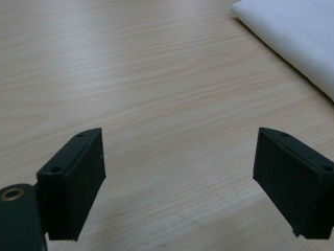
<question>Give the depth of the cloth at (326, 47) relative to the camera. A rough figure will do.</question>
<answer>It's 8 in away.</answer>
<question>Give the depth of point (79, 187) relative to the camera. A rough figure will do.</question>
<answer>It's 3 in away.</answer>
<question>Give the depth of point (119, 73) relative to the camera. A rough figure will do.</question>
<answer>It's 8 in away.</answer>
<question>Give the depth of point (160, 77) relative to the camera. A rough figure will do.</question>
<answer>It's 8 in away.</answer>
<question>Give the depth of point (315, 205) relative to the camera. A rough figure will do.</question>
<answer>It's 3 in away.</answer>
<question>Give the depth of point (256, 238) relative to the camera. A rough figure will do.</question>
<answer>It's 4 in away.</answer>
